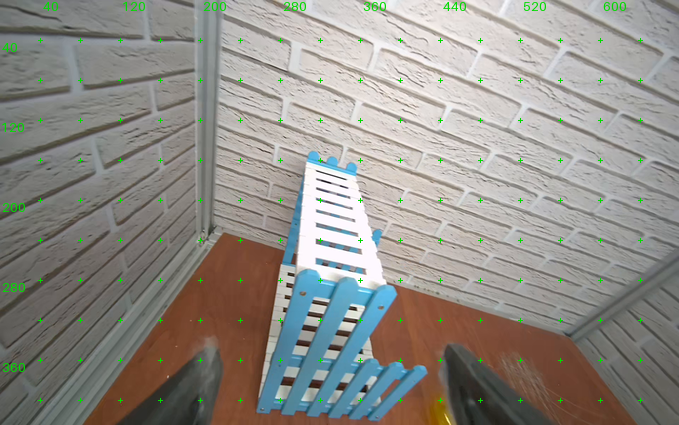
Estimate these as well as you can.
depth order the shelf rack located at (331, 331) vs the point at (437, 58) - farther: point at (437, 58)
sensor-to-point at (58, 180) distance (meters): 0.26
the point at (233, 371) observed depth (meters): 0.39
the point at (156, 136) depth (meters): 0.39
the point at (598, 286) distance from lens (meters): 0.69
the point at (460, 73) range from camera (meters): 0.45
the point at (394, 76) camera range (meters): 0.47
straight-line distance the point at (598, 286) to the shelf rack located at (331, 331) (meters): 0.87
